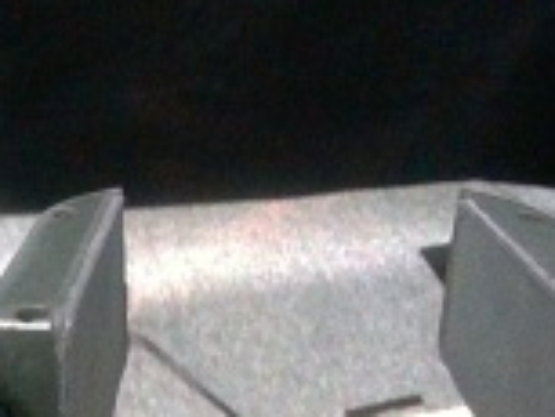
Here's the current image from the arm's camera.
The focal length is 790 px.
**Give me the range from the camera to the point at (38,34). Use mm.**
1084 mm.

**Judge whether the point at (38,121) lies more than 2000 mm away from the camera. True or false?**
False.

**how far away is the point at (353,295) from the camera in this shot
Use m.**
1.565 m.

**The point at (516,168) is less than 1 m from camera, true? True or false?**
False.

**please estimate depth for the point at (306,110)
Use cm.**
132.2 cm.

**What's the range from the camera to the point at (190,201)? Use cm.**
141.0 cm.

